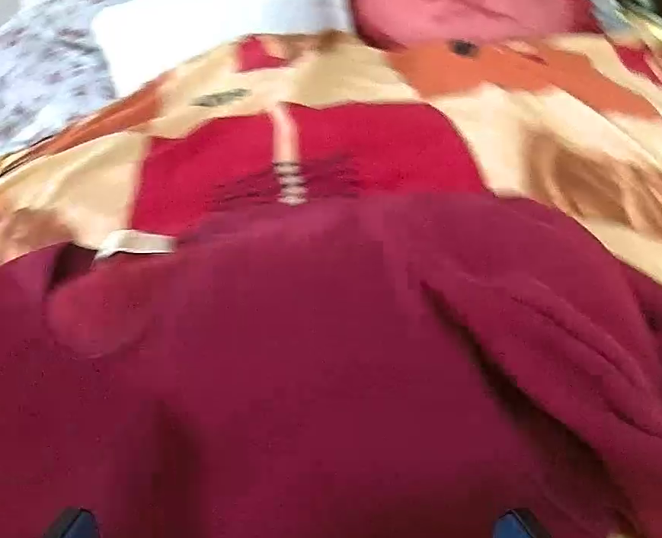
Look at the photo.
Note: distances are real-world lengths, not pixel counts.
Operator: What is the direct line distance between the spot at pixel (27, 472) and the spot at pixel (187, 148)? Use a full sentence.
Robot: distance from the spot at pixel (27, 472) to the spot at pixel (187, 148) is roughly 299 millimetres
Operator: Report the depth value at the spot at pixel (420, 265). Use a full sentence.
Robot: The spot at pixel (420, 265) appears at a camera distance of 179 millimetres.
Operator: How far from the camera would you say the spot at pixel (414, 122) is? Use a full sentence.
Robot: The estimated depth of the spot at pixel (414, 122) from the camera is 354 millimetres.
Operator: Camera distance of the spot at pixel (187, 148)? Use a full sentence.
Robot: The depth of the spot at pixel (187, 148) is 391 millimetres.
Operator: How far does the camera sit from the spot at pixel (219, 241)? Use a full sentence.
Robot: The spot at pixel (219, 241) has a depth from the camera of 224 millimetres.
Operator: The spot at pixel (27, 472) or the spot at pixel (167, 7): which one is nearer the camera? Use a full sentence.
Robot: Comparing the spot at pixel (27, 472) with the spot at pixel (167, 7), the nearer to the camera is the spot at pixel (27, 472).
